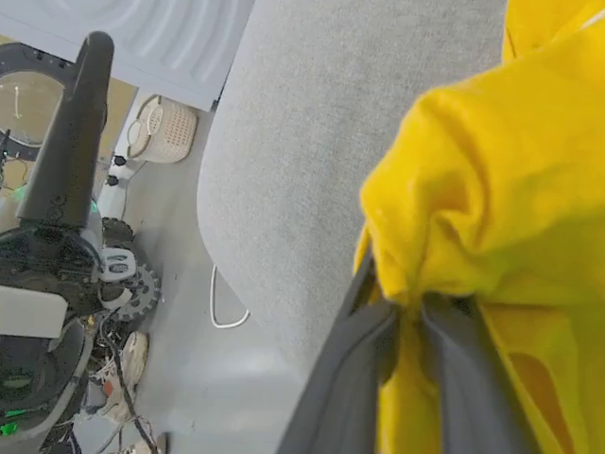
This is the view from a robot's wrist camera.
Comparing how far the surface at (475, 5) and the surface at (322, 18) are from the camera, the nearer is the surface at (475, 5).
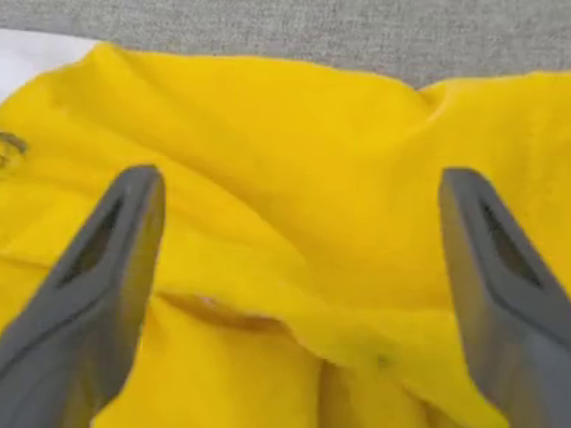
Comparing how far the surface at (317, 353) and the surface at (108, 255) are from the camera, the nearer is the surface at (108, 255).
